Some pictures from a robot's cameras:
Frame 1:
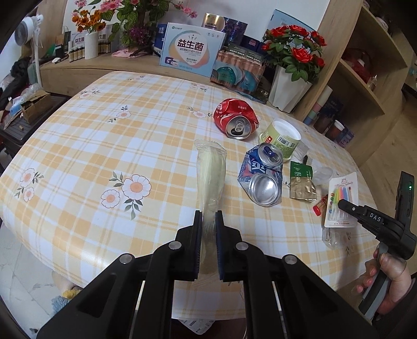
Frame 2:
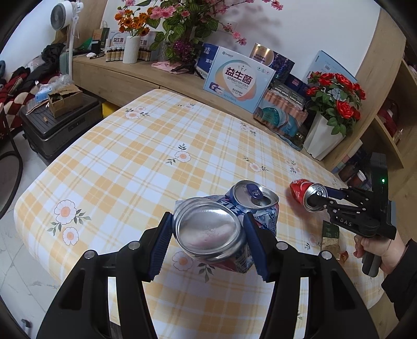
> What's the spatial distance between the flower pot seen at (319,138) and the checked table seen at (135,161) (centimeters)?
69.7 cm
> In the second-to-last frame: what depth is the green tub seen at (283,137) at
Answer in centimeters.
28.0 cm
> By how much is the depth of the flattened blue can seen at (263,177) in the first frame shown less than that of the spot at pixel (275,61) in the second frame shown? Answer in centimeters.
34.3 cm
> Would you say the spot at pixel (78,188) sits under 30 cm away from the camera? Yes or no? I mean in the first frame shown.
yes
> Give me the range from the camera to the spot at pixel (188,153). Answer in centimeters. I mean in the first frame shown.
26.2 cm
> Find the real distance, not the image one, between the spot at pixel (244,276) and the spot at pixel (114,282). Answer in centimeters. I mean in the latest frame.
17.1 cm
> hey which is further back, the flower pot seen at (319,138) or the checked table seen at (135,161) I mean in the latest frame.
the flower pot
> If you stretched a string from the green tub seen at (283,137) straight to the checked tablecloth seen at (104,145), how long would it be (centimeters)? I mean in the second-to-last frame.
32.1 cm
